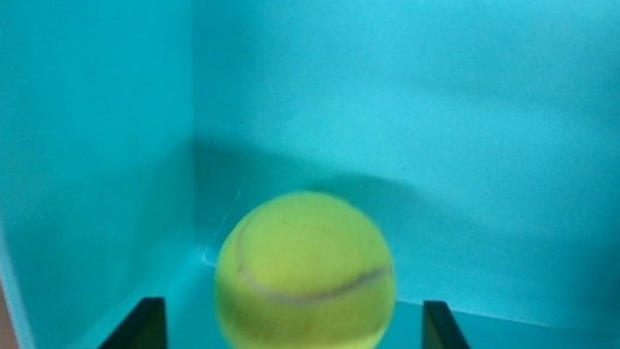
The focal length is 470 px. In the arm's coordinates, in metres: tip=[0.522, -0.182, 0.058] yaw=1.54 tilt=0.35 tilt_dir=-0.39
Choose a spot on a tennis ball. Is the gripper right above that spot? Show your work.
Tennis ball: pixel (305, 281)
Where the gripper would land: (297, 314)
Gap right in the image ≈ 0.003 m
Gap up in the image ≈ 0.011 m
Image right, in the arm's axes = (cos(yaw), sin(yaw)) = (cos(1.54), sin(1.54)) = (0.031, 1.000)
Image up, in the arm's axes = (-sin(yaw), cos(yaw)) = (-1.000, 0.031)
Move = gap right × image right + gap up × image up = 0.003 × (0.031, 1.000) + 0.011 × (-1.000, 0.031) = (-0.011, 0.003) m
New position = tip + move = (0.522, -0.182) + (-0.011, 0.003) = (0.511, -0.179) m
Distance to move = √((-0.011)² + 0.003²) = 0.011 m
Lined up (within 0.02 m)? 0.011 < 0.02, so yes
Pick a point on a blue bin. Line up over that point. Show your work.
Blue bin: pixel (458, 45)
Where the gripper would land: (297, 314)
Gap right in the image ≈ 0.054 m
Gap up in the image ≈ 0.083 m
Image right, in the arm's axes = (cos(yaw), sin(yaw)) = (cos(1.54), sin(1.54)) = (0.031, 1.000)
Image up, in the arm's axes = (-sin(yaw), cos(yaw)) = (-1.000, 0.031)
Move = gap right × image right + gap up × image up = 0.054 × (0.031, 1.000) + 0.083 × (-1.000, 0.031) = (-0.081, 0.057) m
New position = tip + move = (0.522, -0.182) + (-0.081, 0.057) = (0.441, -0.125) m
Distance to move = √((-0.081)² + 0.057²) = 0.099 m
Lined up to begin with (within 0.02 m)? 0.099 ≥ 0.02, so no
